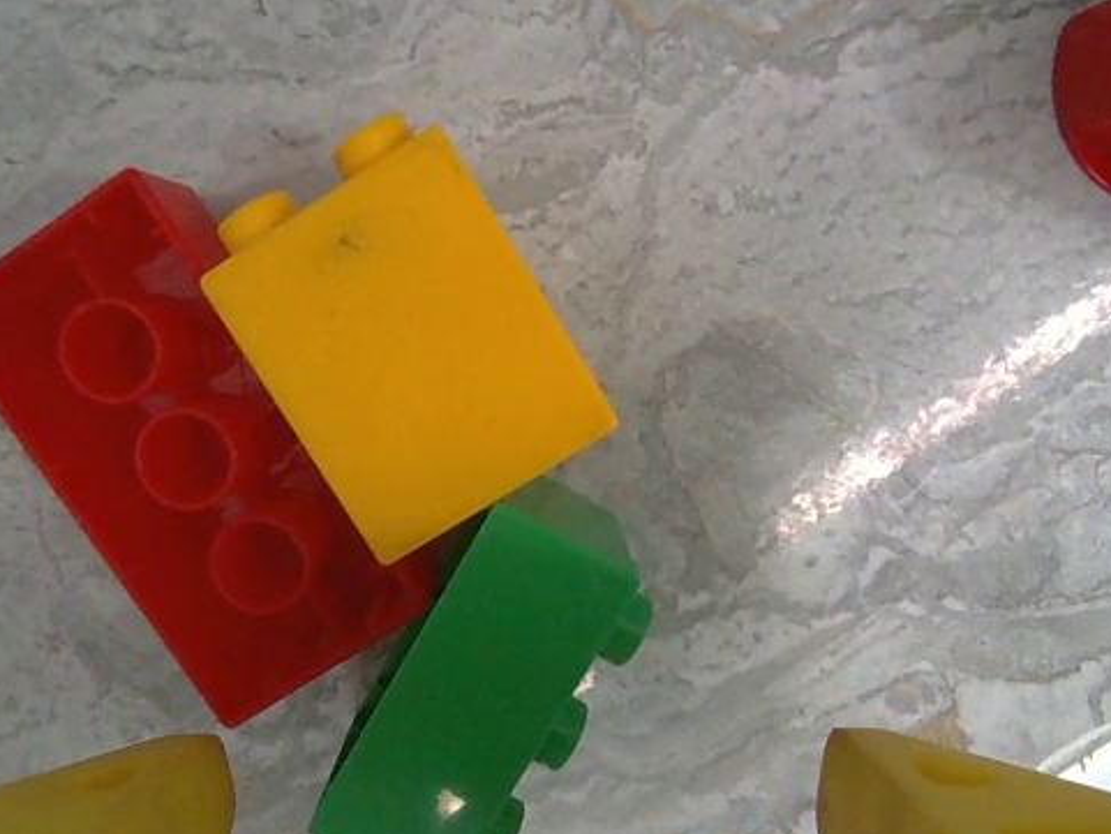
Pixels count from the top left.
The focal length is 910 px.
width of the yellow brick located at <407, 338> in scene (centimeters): 3.1
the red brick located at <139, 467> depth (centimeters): 11.2
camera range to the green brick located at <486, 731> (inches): 4.2
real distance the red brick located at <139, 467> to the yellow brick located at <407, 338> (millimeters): 40
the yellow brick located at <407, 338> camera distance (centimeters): 9.9
